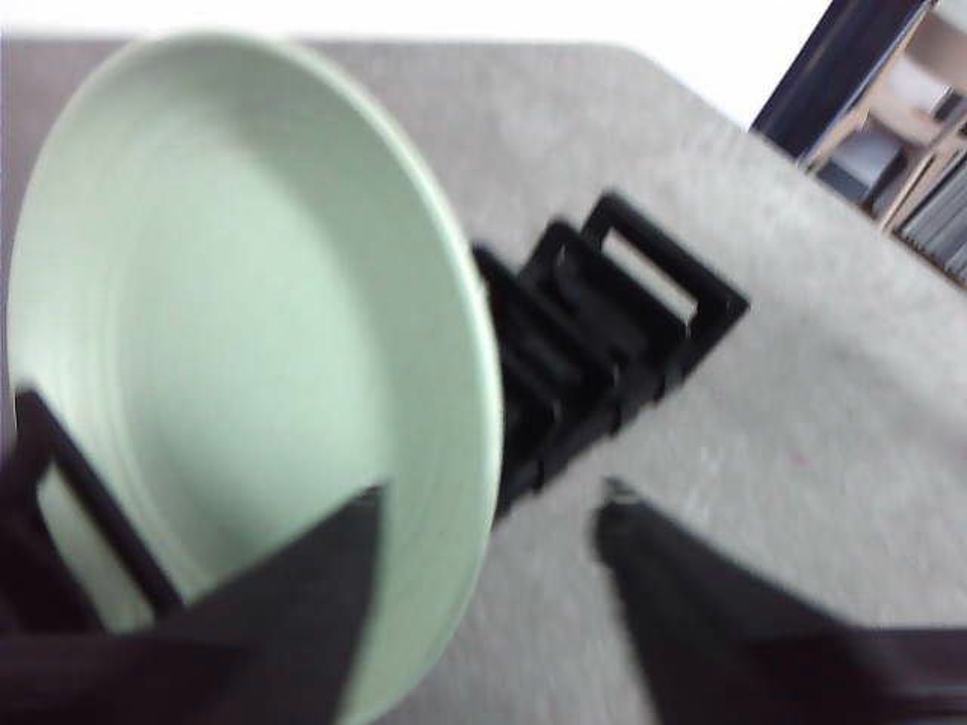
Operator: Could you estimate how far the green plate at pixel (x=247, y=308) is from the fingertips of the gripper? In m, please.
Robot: 0.124m
